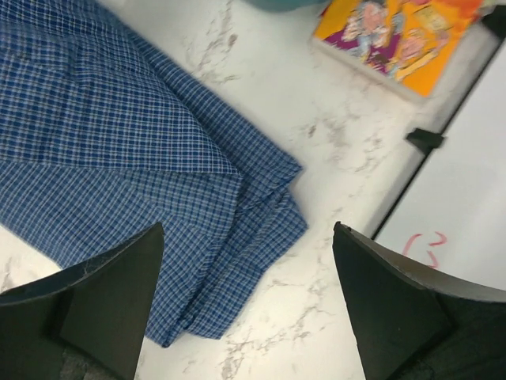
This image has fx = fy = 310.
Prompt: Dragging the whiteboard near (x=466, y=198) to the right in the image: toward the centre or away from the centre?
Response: away from the centre

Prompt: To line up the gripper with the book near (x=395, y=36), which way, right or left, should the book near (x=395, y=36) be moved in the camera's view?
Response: left

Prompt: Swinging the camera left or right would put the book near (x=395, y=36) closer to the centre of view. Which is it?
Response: right

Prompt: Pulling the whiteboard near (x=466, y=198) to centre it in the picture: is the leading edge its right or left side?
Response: left

